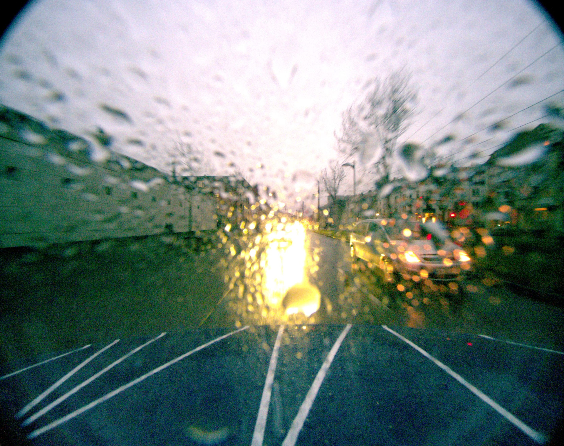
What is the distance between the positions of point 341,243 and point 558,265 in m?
9.29

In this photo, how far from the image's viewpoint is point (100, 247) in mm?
11643

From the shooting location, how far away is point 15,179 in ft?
29.5

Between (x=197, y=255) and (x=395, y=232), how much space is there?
857 cm

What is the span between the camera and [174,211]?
21621mm

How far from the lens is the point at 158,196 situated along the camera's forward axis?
19.1 metres

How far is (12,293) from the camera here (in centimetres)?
444

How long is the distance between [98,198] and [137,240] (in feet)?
14.5

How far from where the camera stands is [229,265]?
307 inches

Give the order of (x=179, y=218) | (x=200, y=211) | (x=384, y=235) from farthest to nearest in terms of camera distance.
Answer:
(x=200, y=211)
(x=179, y=218)
(x=384, y=235)

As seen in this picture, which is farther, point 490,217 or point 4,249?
point 490,217

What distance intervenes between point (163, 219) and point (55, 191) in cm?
926

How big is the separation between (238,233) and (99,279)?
61.6 feet

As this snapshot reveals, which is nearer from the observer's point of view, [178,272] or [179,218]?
[178,272]

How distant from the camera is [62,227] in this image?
10.9m

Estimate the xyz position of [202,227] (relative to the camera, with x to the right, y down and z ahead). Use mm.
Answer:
(-11794, 295, 29090)

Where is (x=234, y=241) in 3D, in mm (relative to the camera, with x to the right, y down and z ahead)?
(-4236, 1380, 17150)

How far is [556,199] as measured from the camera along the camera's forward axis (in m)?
27.1

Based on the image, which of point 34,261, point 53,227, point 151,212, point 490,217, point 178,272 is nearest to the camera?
point 178,272

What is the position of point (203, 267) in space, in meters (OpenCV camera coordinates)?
(-2.99, 1.57, 7.40)

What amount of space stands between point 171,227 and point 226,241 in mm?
5939

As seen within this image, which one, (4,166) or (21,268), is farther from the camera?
(4,166)

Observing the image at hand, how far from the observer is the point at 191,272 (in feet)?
21.8
